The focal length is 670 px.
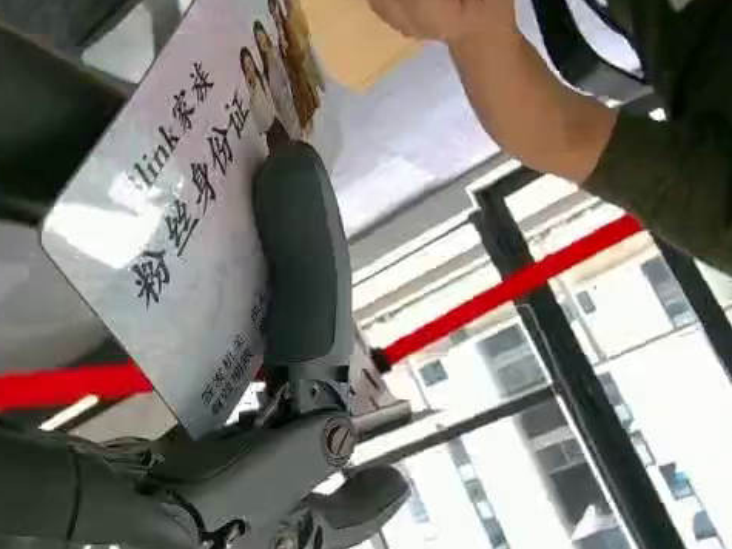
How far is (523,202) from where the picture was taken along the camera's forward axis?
3806 mm

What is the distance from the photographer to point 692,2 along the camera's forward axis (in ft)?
2.686

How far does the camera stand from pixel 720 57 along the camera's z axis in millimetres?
785

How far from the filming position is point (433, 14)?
460 mm
